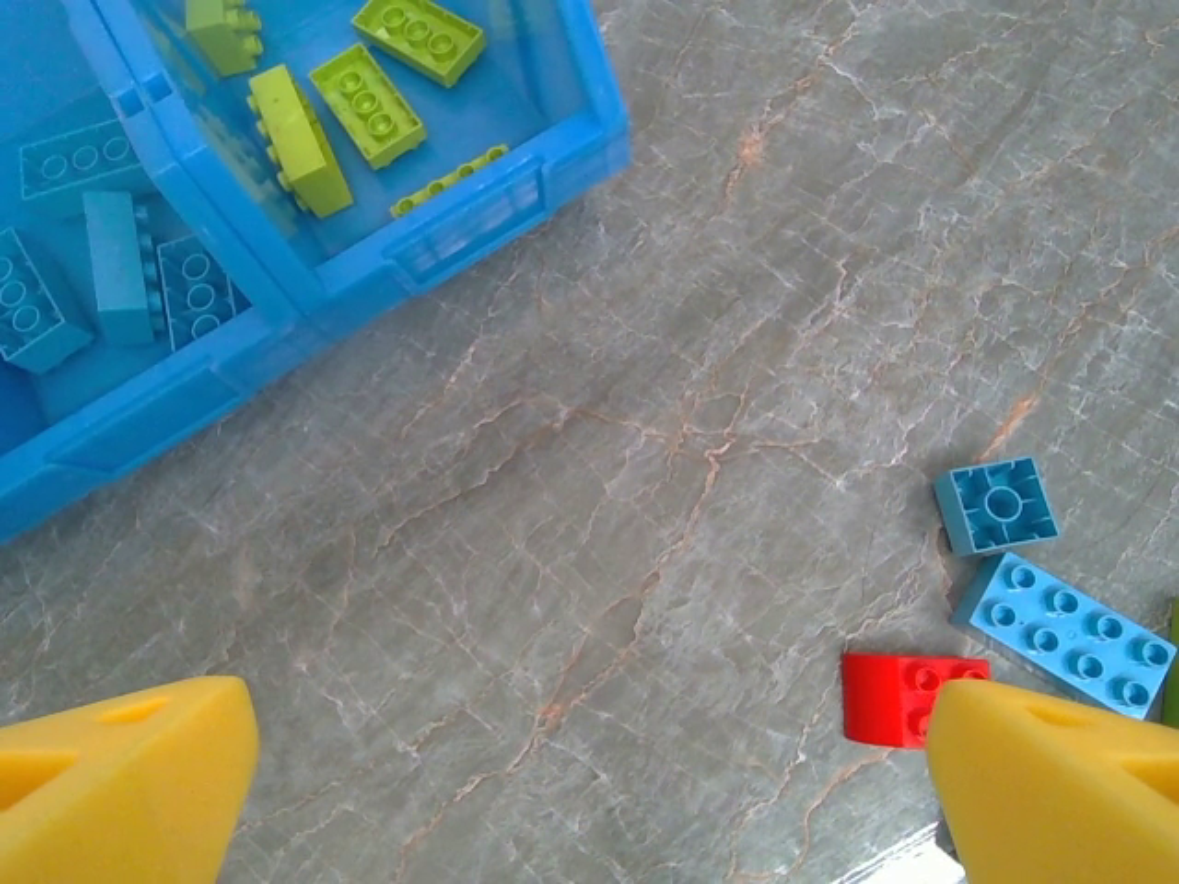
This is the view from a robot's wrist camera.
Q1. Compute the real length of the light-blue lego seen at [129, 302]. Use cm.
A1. 7.1 centimeters.

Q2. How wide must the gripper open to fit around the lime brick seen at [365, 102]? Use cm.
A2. 3.2 centimeters.

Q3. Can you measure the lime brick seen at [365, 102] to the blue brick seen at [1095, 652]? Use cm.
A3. 39.6 centimeters.

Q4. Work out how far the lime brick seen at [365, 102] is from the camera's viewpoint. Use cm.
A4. 36.1 centimeters.

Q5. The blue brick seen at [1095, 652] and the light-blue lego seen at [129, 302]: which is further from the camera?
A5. The light-blue lego.

